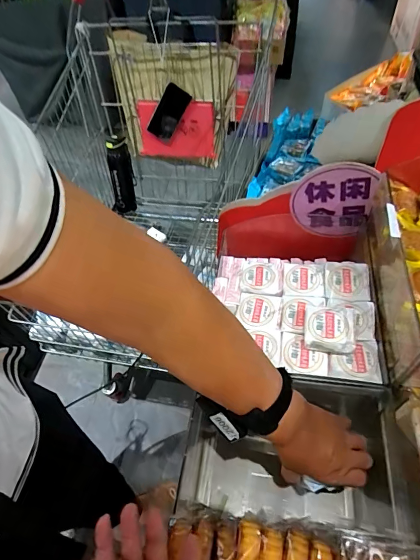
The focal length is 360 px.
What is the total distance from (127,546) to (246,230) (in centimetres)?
53.3

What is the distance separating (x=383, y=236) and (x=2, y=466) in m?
0.539

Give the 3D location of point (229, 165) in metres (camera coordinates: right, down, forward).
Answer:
(0.060, -0.358, 1.131)

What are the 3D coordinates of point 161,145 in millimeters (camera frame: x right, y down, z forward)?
(-152, -419, 1126)

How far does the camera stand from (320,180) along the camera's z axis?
570 millimetres

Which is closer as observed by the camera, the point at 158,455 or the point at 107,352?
the point at 107,352

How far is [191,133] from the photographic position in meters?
1.062

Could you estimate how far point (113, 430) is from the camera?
1199 mm

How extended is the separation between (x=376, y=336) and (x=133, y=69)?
966mm

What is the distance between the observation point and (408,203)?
50.6 cm

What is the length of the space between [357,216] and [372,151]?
11.5 centimetres

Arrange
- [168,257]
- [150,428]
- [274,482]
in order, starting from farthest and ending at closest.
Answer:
1. [150,428]
2. [274,482]
3. [168,257]

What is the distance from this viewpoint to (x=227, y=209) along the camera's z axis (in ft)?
2.158

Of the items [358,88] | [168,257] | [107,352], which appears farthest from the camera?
[358,88]

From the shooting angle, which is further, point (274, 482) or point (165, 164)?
point (165, 164)

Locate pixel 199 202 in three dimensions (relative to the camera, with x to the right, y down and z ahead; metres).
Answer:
(-0.034, -0.256, 1.202)

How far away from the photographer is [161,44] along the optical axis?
0.932 metres

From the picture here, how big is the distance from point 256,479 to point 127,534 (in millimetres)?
288

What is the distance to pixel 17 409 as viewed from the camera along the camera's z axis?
15.23 inches

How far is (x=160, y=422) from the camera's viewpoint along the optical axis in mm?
1221

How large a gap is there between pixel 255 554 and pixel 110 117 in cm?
114.4

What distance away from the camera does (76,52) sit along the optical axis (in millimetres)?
1046

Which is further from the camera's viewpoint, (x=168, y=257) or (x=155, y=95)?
(x=155, y=95)
